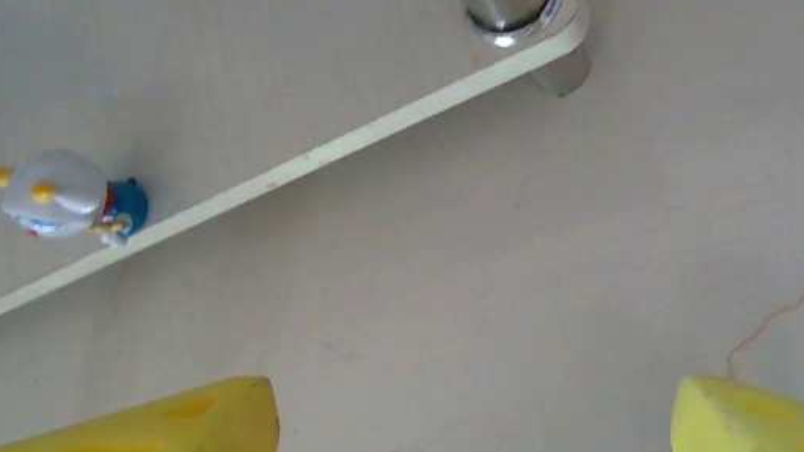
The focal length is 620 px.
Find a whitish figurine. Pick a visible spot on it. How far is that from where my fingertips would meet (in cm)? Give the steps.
Where the fingertips would meet: pixel (475, 407), depth ~ 9.4 cm
Whitish figurine: pixel (58, 195), depth ~ 18.7 cm
Forward = object depth - fingertip depth = 18.7 - 9.4 = 9.3 cm
Right of the fingertips ~ -12.6 cm
Down from the fingertips ~ -3.1 cm
Straight-line distance = sqrt(forward**2 + right**2 + down**2) = sqrt(9.3**2 + (-12.6)**2 + (-3.1)**2) = 16.0 cm
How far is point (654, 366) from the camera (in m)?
0.214
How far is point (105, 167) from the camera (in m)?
0.236
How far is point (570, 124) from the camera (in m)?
0.238
